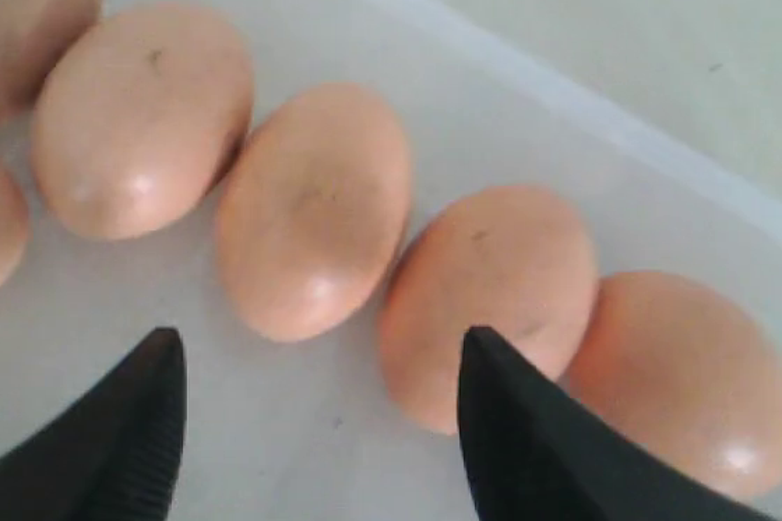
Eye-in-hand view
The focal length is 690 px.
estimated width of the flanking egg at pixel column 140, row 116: 0.054 m
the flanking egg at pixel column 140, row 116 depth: 0.139 m
